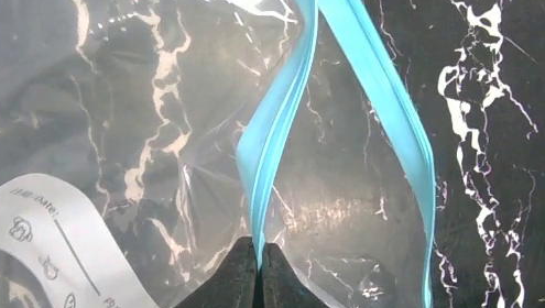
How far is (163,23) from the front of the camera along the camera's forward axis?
0.906 feet

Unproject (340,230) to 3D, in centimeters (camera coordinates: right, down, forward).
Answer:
(4.5, 5.0, 31.0)

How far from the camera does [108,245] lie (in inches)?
10.64

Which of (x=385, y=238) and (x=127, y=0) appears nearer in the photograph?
(x=127, y=0)

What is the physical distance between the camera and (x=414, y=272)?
0.33m

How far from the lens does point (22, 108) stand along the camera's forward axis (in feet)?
0.84

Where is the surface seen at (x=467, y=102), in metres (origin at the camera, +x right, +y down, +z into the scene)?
(0.134, -0.035, 0.333)

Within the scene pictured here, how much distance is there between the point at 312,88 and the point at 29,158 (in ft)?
0.56

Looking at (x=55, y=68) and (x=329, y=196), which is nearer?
(x=55, y=68)

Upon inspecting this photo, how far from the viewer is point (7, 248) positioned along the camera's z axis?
0.839 ft

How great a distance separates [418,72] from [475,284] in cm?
15.8

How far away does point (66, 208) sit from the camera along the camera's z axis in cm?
26.4

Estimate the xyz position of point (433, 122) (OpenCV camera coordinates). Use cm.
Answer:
(10.9, -2.1, 32.6)

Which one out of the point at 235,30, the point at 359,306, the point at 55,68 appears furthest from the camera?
the point at 359,306

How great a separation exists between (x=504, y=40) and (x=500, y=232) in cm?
13.7

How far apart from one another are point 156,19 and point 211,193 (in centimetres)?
10.4

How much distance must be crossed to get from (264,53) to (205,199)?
0.10m

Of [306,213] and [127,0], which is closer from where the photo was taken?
[127,0]

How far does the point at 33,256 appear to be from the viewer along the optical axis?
0.26 m

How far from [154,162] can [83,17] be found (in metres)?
0.09

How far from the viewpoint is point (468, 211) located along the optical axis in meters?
0.34

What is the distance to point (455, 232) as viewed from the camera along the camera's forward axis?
334mm

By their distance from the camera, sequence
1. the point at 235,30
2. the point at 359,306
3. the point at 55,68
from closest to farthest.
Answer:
1. the point at 55,68
2. the point at 235,30
3. the point at 359,306
